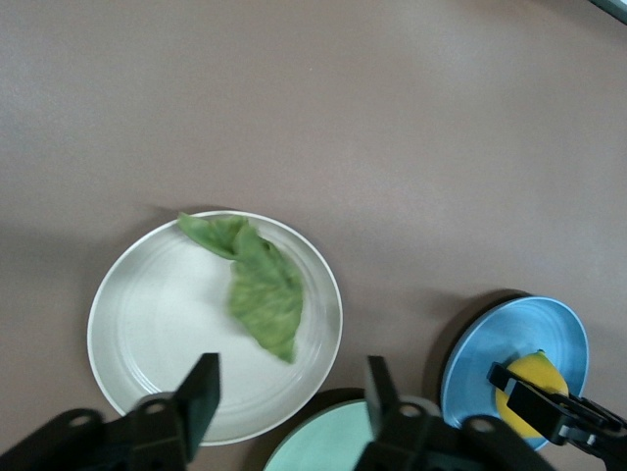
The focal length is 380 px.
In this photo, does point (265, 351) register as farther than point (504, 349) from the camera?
No

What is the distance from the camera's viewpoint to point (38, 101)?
26.1 cm

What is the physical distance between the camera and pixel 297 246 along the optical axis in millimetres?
312

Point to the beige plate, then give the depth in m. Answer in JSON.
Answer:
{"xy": [148, 335], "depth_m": 0.301}

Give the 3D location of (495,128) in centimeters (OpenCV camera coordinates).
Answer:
(17.8, -11.1, 37.6)

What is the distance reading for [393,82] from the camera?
337 millimetres

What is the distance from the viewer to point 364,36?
0.322 metres

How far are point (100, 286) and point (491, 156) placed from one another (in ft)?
1.228

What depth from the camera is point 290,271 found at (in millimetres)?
303

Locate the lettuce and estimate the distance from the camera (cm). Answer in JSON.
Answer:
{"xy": [260, 289], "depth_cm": 29.9}

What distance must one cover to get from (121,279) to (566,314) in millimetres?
447

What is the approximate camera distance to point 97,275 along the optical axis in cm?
29.1

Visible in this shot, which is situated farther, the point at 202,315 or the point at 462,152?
the point at 462,152

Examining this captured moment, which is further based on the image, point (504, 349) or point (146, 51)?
point (504, 349)

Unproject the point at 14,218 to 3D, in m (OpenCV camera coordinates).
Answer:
(-0.216, -0.015, 0.268)

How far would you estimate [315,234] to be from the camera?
33.8 centimetres

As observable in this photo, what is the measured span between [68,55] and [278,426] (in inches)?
13.66

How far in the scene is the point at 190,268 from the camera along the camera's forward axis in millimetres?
302

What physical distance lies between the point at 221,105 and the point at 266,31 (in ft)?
0.225
